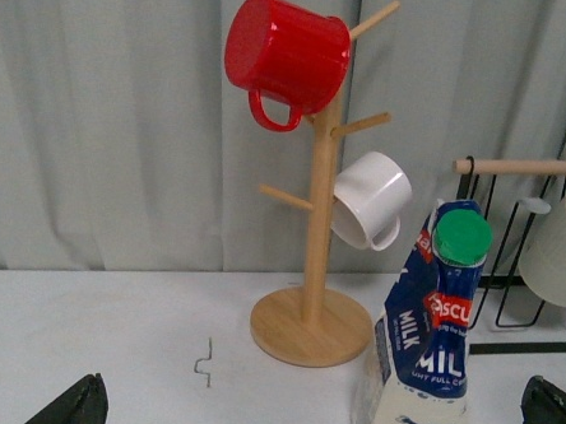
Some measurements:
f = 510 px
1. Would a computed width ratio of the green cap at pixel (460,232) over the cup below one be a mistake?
No.
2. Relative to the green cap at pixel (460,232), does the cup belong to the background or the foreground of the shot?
The background.
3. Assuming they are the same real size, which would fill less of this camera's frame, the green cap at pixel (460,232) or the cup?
The cup.
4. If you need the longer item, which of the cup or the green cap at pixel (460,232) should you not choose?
The green cap.
